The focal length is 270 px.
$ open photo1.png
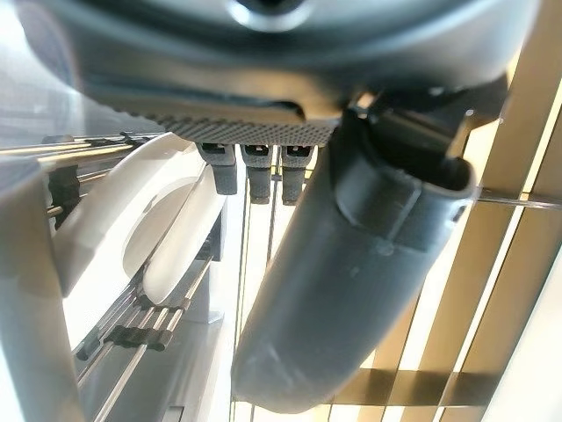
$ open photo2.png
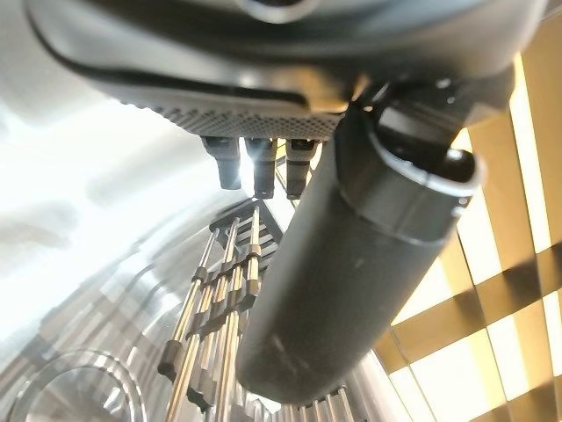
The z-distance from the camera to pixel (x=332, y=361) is 2.5 inches.
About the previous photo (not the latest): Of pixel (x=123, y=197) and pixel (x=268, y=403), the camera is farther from pixel (x=123, y=197).
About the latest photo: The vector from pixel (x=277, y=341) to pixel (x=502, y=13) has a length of 3.0 inches.
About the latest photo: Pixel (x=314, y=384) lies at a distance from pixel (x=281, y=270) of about 1.2 inches.
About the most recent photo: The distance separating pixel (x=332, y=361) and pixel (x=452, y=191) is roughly 1.8 inches.
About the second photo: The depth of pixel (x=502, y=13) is 1.6 inches.
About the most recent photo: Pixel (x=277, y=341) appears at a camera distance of 2.7 inches.
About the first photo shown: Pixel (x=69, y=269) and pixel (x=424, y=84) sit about 6.0 inches from each other.
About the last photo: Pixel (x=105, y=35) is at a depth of 1.7 inches.
